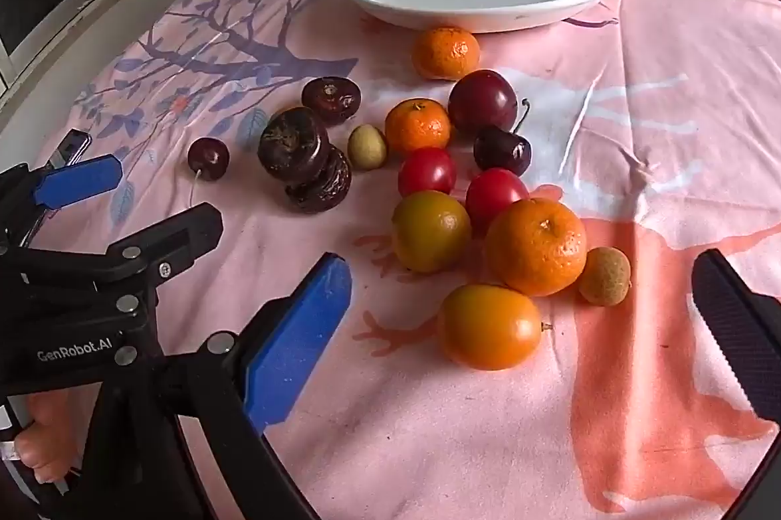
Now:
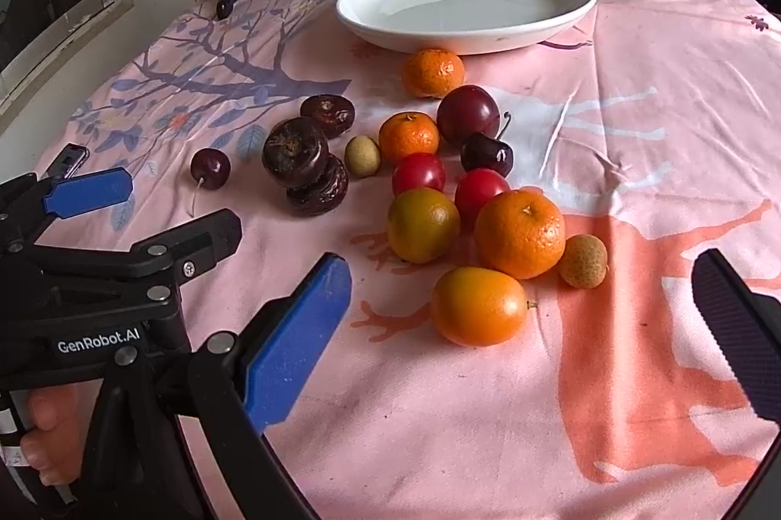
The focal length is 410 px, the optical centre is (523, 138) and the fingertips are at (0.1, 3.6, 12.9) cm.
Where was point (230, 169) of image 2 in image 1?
[228, 159]
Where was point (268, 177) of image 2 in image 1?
[266, 173]
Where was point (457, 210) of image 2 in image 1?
[468, 217]
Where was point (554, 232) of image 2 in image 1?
[574, 250]
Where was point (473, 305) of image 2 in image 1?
[482, 326]
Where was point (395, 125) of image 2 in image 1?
[402, 115]
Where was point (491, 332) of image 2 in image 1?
[501, 355]
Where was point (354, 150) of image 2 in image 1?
[358, 142]
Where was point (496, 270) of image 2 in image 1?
[509, 288]
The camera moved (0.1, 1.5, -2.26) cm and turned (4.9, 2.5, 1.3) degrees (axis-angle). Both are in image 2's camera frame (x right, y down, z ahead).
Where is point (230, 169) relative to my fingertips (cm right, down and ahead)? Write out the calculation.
Match in image 1: (228, 159)
Lens distortion: noticeable, but triangulation still works here
Corrected for the turn = (228, 159) rotated by (-4.9, -2.5, -1.3) degrees = (198, 203)
Disparity in y = 203 - 169 = 34 px
Pixels from centre = 203 - 138 = 65 px
Depth = (focal length * move down - pixels from centre * move ahead) / disparity = (410 * 1.5 - 65 * (-2.26)) / 34 = (615 - (-146.9)) / 34 = 761.9 / 34 = 22.4 cm
Right of the camera ≈ -19.8 cm
Down from the camera ≈ 2.1 cm
From the fingertips = (right, down, depth) - fingertips = (-19.8, 2.1, 22.4) - (0.1, 3.6, 12.9) = (-19.9, -1.5, 9.5) cm
Between the fingers? no
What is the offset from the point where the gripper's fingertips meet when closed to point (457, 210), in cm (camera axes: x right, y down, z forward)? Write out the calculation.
Match in image 1: (468, 217)
Lens distortion: small
Corrected for the turn = (468, 217) rotated by (-4.9, -2.5, -1.3) degrees = (451, 256)
Disparity in y = 256 - 210 = 46 px
Pixels from centre = 256 - 138 = 118 px
Depth = (focal length * move down - pixels from centre * move ahead) / disparity = (410 * 1.5 - 118 * (-2.26)) / 46 = (615 - (-266.68)) / 46 = 881.68 / 46 = 19.2 cm
Right of the camera ≈ -3.2 cm
Down from the camera ≈ 3.5 cm
From the fingertips = (right, down, depth) - fingertips = (-3.2, 3.5, 19.2) - (0.1, 3.6, 12.9) = (-3.3, -0.1, 6.3) cm
Between the fingers? no
